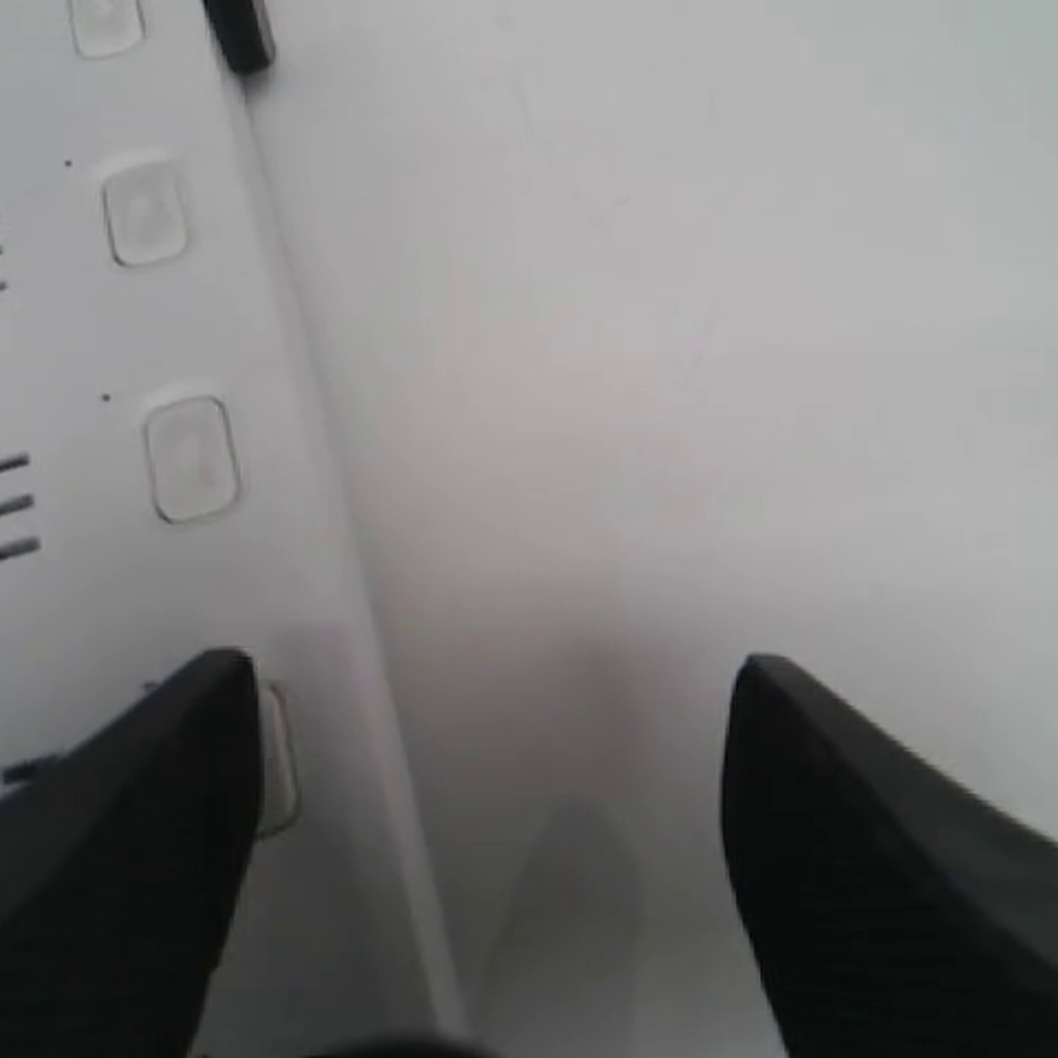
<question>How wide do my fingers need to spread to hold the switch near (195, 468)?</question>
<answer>0.011m</answer>
